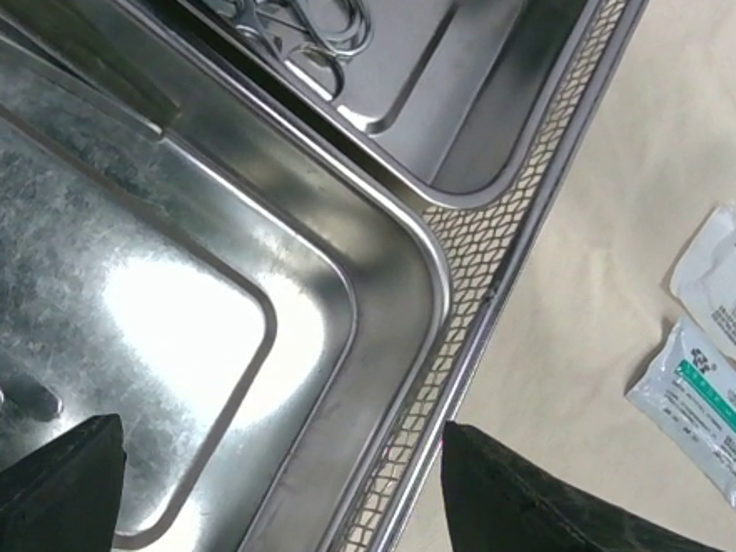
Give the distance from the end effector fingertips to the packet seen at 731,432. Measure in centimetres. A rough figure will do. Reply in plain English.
Estimated at 28cm.
